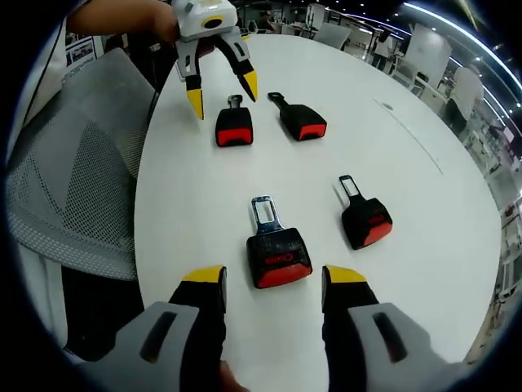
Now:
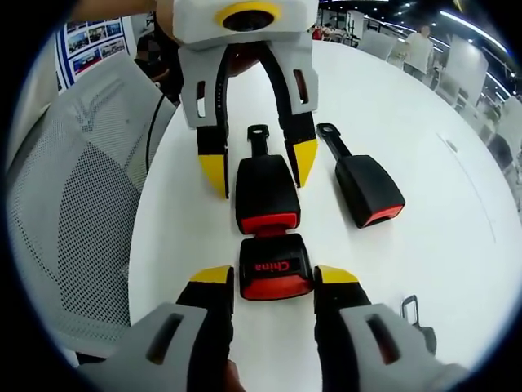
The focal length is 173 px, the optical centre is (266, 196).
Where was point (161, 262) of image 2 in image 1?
[165, 176]
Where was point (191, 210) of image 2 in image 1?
[185, 144]
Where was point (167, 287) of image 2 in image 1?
[171, 190]
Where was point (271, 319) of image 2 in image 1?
[246, 191]
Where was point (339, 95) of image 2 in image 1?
[286, 74]
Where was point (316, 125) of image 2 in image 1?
[267, 93]
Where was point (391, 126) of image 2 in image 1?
[327, 92]
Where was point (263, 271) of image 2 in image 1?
moved
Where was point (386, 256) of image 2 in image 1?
[321, 157]
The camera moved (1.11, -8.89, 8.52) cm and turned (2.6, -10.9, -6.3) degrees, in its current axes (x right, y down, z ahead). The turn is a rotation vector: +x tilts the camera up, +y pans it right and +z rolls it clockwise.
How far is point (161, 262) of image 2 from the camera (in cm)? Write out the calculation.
In image 1: (165, 176)
Lens distortion: too large to triangulate
Depth by eye ≈ 13.1 cm
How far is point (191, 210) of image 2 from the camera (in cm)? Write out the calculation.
In image 1: (185, 144)
Lens distortion: too large to triangulate
Depth by eye ≈ 16.2 cm
